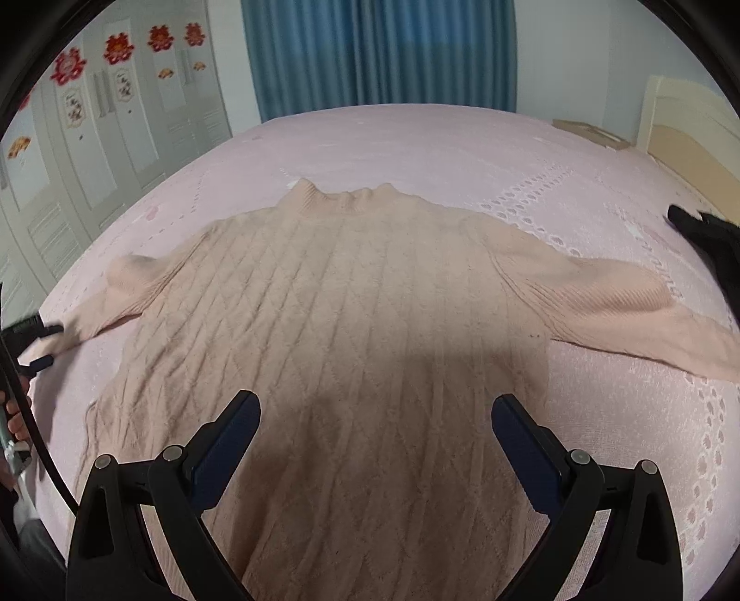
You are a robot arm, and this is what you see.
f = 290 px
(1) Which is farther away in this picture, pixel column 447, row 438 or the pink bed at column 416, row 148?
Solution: The pink bed at column 416, row 148 is the more distant one.
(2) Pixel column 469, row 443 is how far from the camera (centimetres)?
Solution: Maybe 13.6 centimetres.
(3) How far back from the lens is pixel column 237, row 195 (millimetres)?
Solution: I'd estimate 421 millimetres.
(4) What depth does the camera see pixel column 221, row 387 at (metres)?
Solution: About 0.167 metres.
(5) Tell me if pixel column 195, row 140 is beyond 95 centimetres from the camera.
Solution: yes
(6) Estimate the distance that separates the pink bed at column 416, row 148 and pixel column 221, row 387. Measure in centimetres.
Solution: Looks like 53.3 centimetres.
